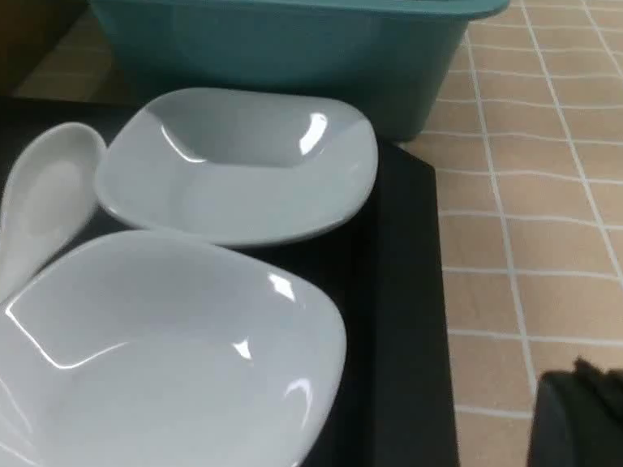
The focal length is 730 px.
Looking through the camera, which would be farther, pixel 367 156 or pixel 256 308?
pixel 367 156

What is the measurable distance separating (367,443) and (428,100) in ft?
0.74

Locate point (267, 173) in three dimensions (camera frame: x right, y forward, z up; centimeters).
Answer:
(-2.3, 38.2, 3.1)

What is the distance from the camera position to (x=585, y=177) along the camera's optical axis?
40.1 centimetres

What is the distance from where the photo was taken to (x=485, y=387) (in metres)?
0.29

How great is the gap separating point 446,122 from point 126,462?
0.930 feet

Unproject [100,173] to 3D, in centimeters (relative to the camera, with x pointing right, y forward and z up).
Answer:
(-9.5, 33.3, 2.7)

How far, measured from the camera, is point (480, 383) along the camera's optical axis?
287mm

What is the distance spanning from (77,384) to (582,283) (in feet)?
0.72

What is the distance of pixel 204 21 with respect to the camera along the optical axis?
1.218 feet

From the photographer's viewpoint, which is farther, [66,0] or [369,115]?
[66,0]

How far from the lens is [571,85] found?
1.586ft

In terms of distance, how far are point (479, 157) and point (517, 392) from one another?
0.17 m

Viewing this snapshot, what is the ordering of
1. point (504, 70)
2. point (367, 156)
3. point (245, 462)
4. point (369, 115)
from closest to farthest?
1. point (245, 462)
2. point (367, 156)
3. point (369, 115)
4. point (504, 70)

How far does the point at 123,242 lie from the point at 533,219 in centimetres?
20.1

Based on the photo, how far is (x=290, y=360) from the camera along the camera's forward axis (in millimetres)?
274

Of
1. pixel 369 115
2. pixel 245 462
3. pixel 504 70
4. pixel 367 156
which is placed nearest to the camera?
pixel 245 462

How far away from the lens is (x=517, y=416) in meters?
0.28

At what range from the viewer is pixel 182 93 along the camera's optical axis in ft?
1.29

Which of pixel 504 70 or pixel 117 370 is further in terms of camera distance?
pixel 504 70

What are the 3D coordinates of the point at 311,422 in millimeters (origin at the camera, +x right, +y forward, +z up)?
(0, 247, -64)

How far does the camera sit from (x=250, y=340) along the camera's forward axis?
0.29 m
